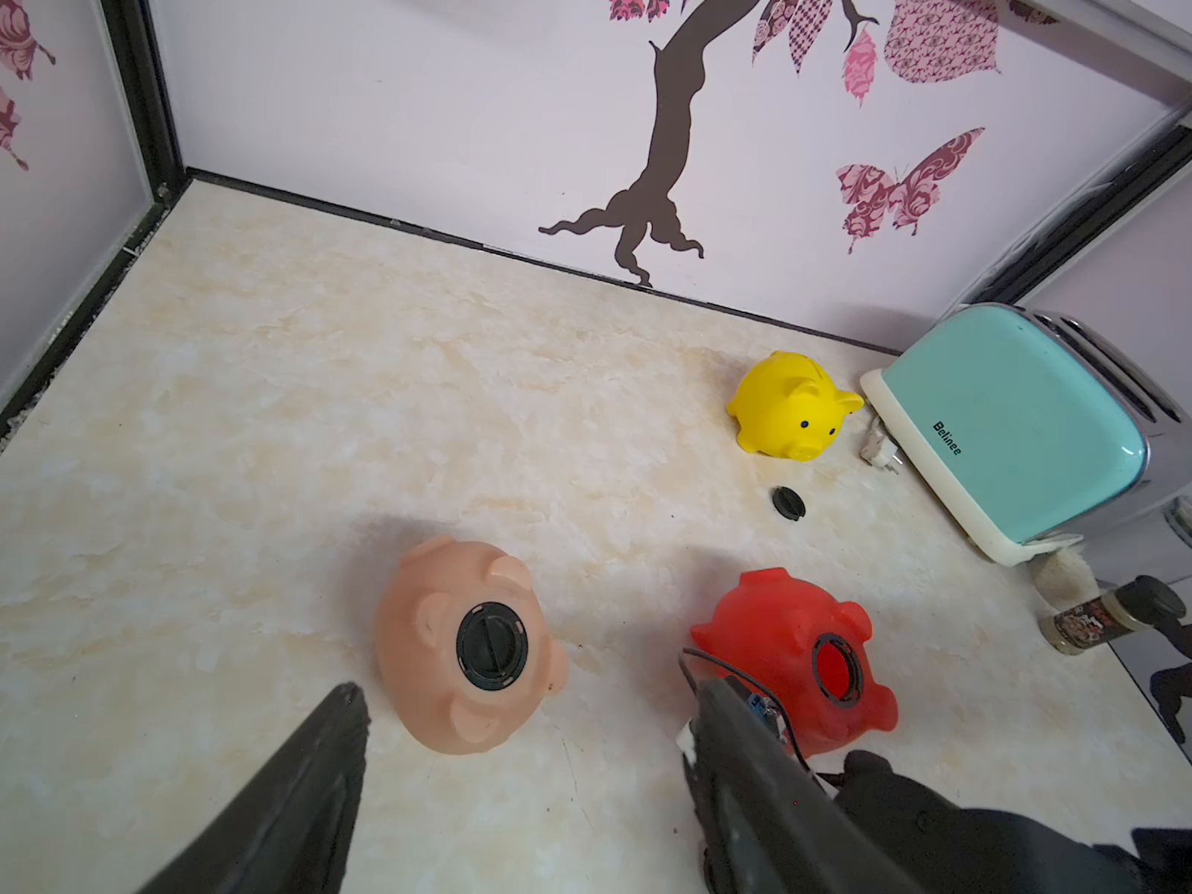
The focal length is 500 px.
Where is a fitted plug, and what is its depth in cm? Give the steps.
Position in the image: (492, 647)
Opposite edges: (456, 646), (528, 646)
Size in pixels = 528 - 456 = 72 px
Real size: about 4.3 cm
Distance from the camera = focal length * real size / size in pixels = 500 * 4.3 / 72 = 29.9 cm
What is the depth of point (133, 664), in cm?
30.8
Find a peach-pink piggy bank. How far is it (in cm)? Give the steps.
Position in the image: (422, 618)
Opposite edges: (382, 680), (541, 607)
Size in pixels = sqrt((541 - 382)^2 + (680 - 607)^2) = 175 px
Real size: about 9.8 cm
Distance from the camera = focal length * real size / size in pixels = 500 * 9.8 / 175 = 28.0 cm
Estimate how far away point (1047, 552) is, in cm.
60.4
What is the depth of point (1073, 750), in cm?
47.6
